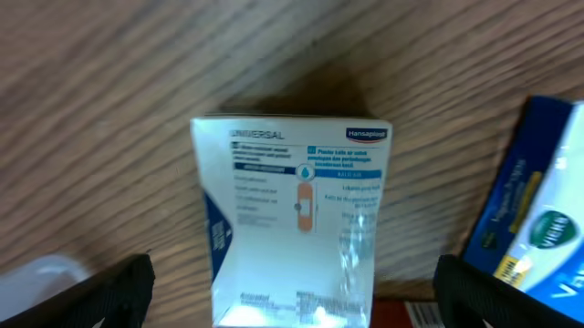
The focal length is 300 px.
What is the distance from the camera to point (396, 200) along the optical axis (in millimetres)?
167

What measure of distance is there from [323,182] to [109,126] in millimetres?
121

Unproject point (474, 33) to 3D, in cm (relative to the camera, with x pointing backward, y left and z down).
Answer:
(-13.7, -8.6, -6.1)

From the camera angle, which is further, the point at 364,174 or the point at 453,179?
the point at 453,179

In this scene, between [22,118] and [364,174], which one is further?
[22,118]

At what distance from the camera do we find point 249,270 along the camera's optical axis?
14.3cm

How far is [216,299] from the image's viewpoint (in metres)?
0.15

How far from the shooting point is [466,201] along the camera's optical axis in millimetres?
166

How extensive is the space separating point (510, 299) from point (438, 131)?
105 millimetres

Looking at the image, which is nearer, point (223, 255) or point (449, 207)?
point (223, 255)

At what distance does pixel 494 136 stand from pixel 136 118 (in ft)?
0.62

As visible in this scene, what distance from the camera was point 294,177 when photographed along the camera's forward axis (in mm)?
124

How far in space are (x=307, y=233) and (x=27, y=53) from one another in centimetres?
16.5

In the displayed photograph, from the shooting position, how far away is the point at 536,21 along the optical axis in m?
0.14

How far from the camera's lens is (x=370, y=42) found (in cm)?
14.0

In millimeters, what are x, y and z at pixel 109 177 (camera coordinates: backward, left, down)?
(-169, 103, 8)

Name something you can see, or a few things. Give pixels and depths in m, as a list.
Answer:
- blue box [538, 210]: 0.135 m

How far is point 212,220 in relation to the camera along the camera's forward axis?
132mm
